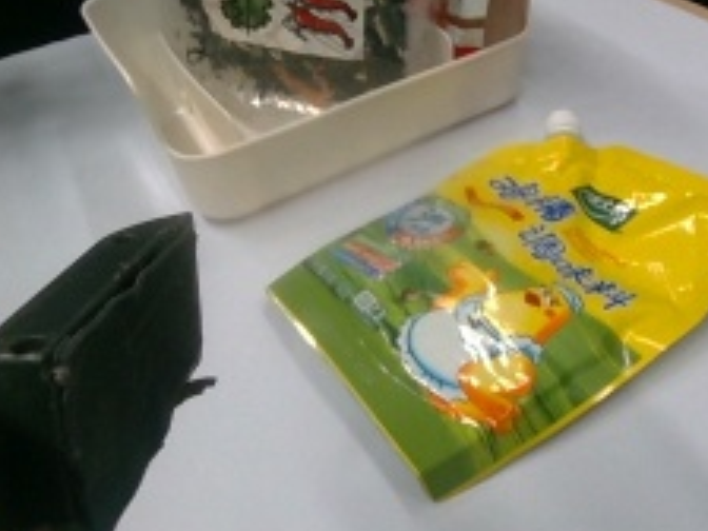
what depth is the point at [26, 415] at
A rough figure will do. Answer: That's 6cm.
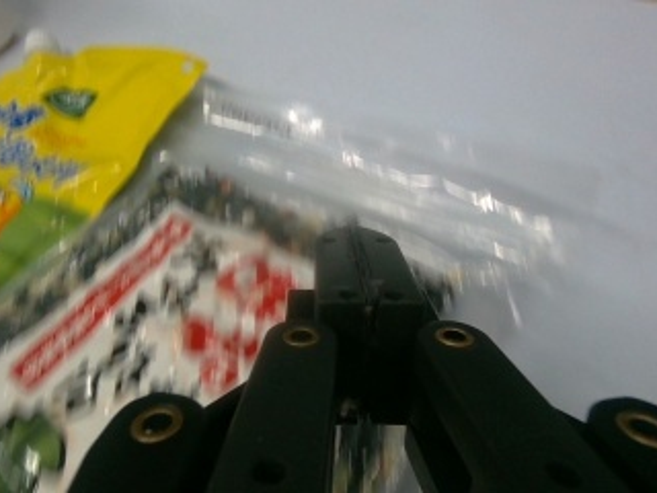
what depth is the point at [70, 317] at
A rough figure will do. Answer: That's 16cm.
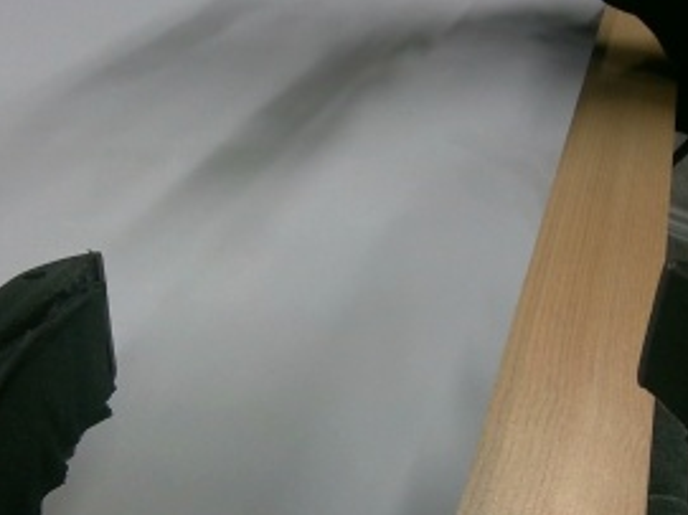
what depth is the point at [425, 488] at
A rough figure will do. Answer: That's 14cm.
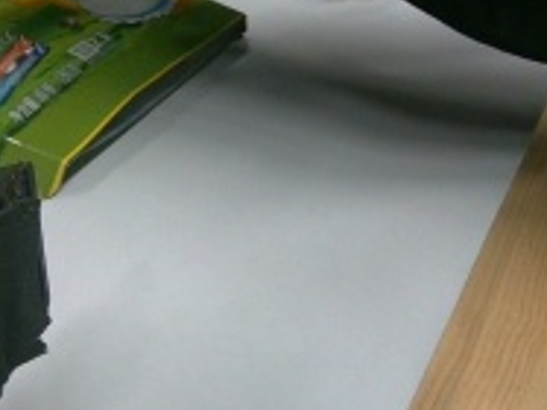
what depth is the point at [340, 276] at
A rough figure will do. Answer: That's 19cm.
